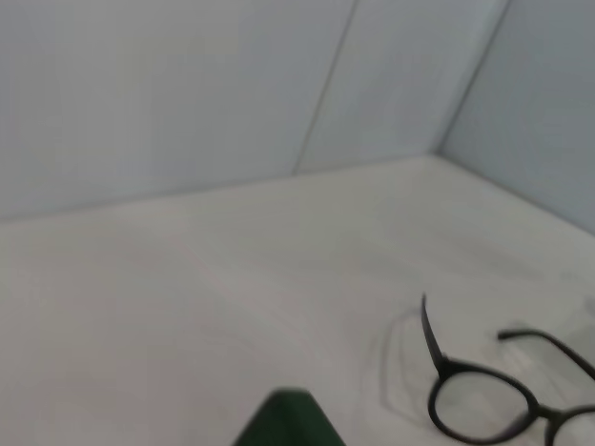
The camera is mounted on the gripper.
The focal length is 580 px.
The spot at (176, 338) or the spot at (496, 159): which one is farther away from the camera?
spot at (496, 159)
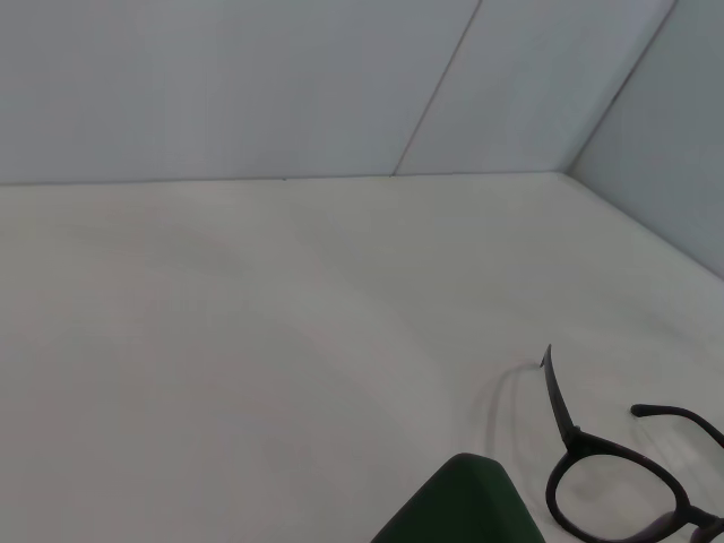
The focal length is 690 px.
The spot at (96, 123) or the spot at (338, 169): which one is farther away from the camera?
spot at (338, 169)
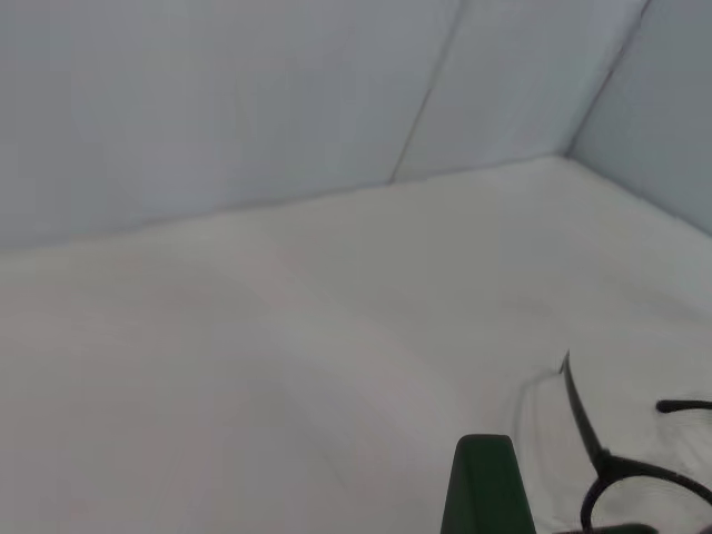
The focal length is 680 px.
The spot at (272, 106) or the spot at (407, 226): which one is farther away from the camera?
spot at (407, 226)
